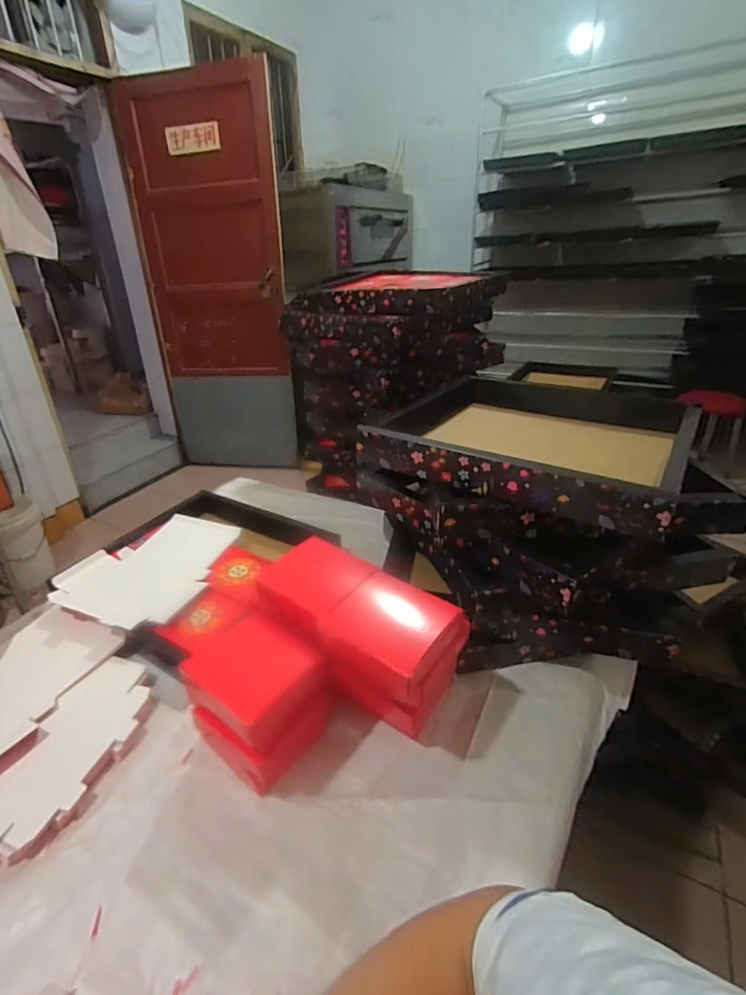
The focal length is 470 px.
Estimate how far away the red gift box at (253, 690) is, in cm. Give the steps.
Edges: (221, 630), (323, 705)
Actual size ≈ 16.8 cm
Size in pixels = √((323 - 221)² + (705 - 630)²) = 127 px
Distance from the camera = focal length × actual size / size in pixels = 470 × 16.8 / 127 = 62.2 cm
